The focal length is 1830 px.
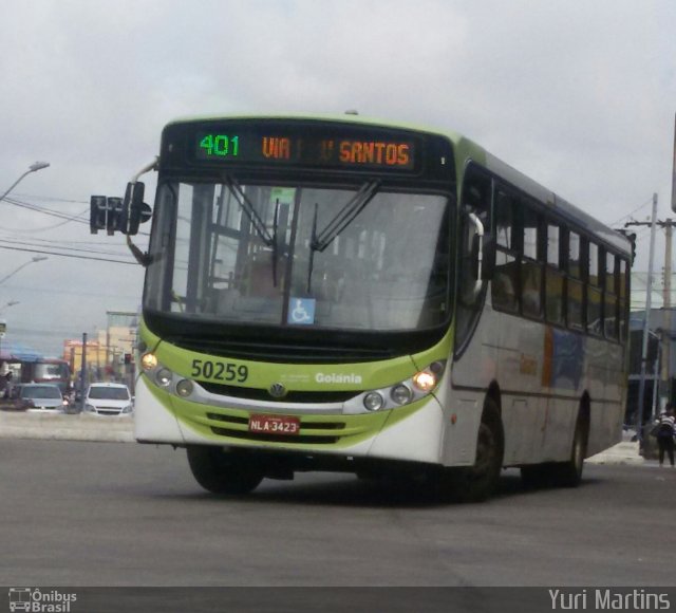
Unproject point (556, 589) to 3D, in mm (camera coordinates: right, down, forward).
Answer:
(1139, 1475, 9578)

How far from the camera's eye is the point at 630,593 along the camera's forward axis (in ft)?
31.4

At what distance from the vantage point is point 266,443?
15.4 metres

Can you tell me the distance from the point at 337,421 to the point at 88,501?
2237 millimetres

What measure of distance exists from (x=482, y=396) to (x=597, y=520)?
1.76m

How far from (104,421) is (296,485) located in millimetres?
21788

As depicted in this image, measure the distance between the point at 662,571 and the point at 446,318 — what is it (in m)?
4.79

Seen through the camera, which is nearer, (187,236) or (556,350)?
(187,236)

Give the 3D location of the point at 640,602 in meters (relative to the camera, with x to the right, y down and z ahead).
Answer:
(1.52, 1.49, 9.20)

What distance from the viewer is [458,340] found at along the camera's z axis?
15773 mm

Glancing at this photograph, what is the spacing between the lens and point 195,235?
1573 cm

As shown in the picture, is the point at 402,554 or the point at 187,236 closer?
the point at 402,554

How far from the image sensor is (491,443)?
56.7ft

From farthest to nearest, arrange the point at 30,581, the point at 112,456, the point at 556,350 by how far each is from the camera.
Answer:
1. the point at 112,456
2. the point at 556,350
3. the point at 30,581

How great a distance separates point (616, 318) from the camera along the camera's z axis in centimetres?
2450

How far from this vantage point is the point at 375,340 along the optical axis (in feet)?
50.0

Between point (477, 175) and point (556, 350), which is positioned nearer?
point (477, 175)

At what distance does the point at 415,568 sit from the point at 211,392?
5.28 m

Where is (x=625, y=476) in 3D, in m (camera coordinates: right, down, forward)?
(4.52, 2.66, 28.80)

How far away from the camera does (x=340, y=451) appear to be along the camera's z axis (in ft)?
50.1

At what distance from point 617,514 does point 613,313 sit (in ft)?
24.5

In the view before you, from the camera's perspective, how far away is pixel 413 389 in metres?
15.4

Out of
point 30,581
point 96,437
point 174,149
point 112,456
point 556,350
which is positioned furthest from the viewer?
point 96,437
